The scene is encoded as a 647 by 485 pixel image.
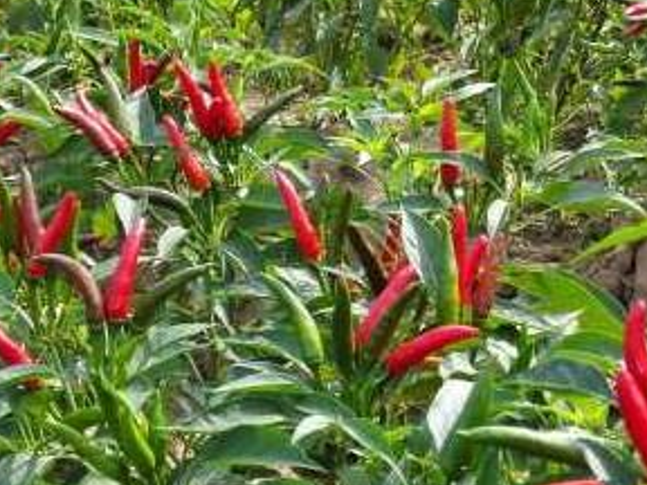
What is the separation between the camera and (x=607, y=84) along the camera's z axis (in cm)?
339

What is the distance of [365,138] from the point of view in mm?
2407

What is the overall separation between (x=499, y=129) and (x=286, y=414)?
2.25 ft

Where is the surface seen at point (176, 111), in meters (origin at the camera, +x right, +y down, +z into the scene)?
(-0.29, -0.25, 2.74)

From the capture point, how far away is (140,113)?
2.36m

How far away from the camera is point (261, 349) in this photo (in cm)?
191

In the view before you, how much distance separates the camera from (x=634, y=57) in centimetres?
329

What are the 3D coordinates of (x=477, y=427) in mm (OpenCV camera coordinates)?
(150, 182, 1392)

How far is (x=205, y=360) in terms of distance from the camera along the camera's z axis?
2400mm

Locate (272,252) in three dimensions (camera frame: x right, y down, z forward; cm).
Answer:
(-8, 2, 218)

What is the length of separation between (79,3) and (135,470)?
194 cm

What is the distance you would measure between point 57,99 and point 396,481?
55.9 inches

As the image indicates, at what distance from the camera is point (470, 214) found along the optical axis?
2.31 m

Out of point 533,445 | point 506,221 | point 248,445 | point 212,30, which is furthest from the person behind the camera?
point 212,30

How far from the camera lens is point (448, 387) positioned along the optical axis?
151 cm

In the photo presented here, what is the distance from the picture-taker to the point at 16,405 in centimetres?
178

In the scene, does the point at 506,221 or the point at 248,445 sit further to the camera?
the point at 506,221

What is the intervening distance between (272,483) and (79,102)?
906mm

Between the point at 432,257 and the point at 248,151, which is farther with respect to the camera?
the point at 248,151

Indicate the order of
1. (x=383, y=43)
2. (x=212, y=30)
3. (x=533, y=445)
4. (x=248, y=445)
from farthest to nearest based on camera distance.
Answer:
1. (x=383, y=43)
2. (x=212, y=30)
3. (x=248, y=445)
4. (x=533, y=445)

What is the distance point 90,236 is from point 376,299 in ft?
4.73

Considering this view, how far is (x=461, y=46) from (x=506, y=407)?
2336mm

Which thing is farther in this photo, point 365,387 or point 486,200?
point 486,200
